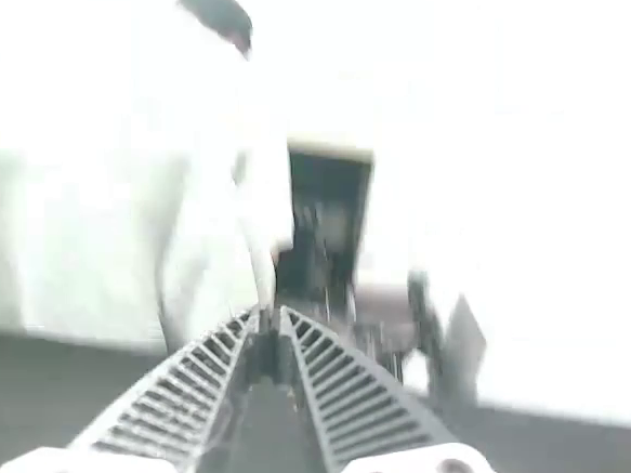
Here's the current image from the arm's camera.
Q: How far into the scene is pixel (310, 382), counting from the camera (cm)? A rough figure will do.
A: Approx. 10 centimeters
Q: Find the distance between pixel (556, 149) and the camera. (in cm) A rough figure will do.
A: Approx. 152 centimeters
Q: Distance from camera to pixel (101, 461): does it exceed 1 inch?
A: Yes
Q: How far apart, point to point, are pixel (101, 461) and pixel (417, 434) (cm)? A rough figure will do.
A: Approx. 5 centimeters
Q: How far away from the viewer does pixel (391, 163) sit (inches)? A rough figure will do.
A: Approx. 75 inches
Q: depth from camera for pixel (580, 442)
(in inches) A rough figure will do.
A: Approx. 20 inches
